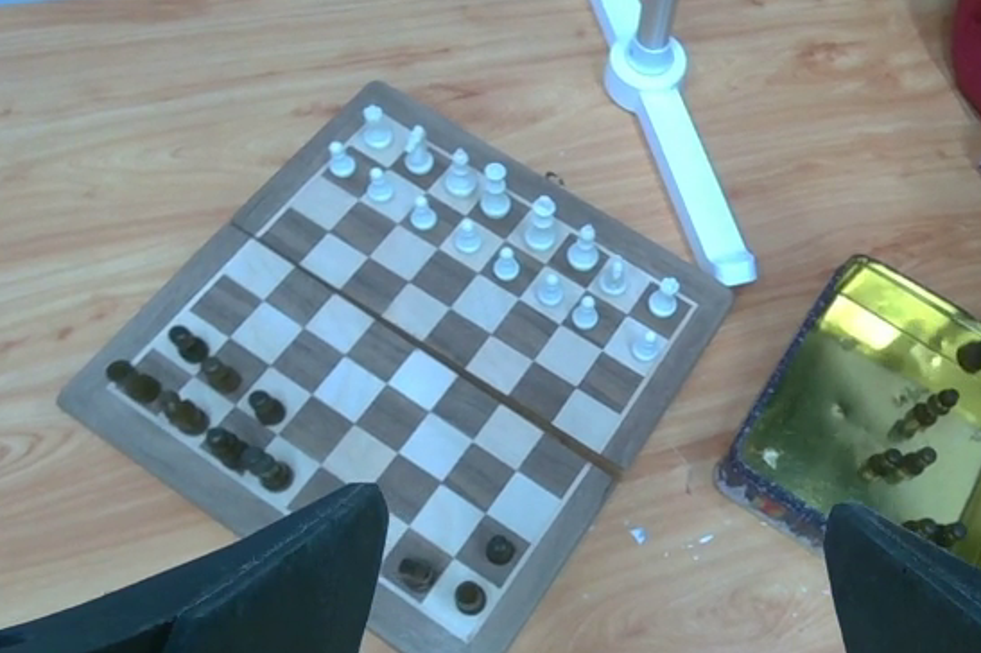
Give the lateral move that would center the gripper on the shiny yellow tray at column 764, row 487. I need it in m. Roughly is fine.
right by 0.09 m

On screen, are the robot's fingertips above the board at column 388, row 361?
no

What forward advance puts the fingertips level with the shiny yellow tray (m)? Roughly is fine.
0.17 m

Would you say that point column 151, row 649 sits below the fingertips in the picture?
yes

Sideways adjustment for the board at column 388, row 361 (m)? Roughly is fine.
left by 0.13 m

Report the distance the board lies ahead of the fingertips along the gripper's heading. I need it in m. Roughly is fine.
0.23 m

